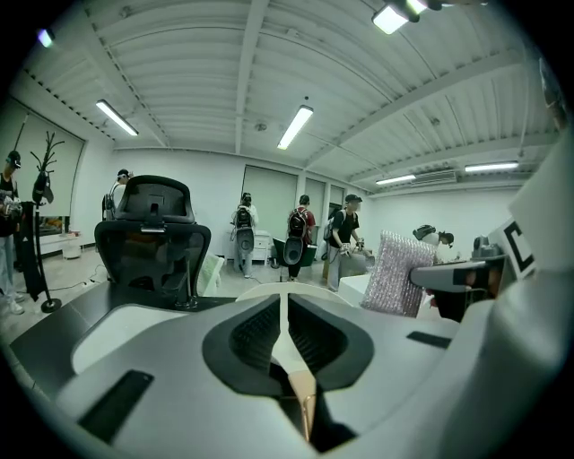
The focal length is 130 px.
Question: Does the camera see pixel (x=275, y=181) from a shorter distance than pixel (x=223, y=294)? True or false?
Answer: false

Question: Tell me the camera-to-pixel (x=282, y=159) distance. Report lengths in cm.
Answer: 348cm

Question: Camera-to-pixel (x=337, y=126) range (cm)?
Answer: 201cm

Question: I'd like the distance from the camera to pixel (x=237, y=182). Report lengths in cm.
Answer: 332cm

